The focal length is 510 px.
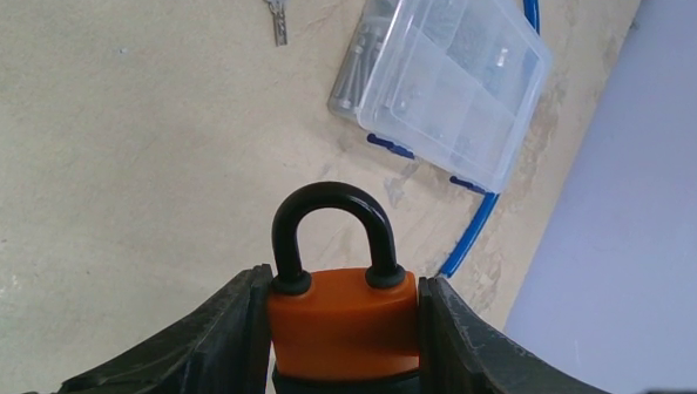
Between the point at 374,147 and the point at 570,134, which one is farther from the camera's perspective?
the point at 570,134

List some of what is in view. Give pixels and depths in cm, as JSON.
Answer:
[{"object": "lock", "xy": [344, 327], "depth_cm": 13.3}]

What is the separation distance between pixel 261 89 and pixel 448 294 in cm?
20.5

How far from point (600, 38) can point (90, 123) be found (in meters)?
0.607

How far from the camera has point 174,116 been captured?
259mm

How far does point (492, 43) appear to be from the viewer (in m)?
0.369

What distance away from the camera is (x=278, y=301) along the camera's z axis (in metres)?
0.136

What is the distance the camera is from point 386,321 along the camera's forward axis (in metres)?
0.132

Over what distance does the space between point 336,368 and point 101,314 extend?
0.573ft

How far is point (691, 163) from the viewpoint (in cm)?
64.0

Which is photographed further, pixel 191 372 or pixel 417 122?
pixel 417 122

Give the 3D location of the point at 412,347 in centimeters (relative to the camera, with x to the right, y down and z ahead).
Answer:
(1.8, 4.1, 13.6)

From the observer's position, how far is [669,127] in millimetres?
669

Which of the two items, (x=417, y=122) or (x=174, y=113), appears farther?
(x=417, y=122)

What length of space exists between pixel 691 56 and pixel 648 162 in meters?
0.165

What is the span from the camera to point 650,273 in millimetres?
627

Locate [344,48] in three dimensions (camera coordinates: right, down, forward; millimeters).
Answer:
(-2, -95, 324)

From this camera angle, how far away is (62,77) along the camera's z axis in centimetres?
21.9
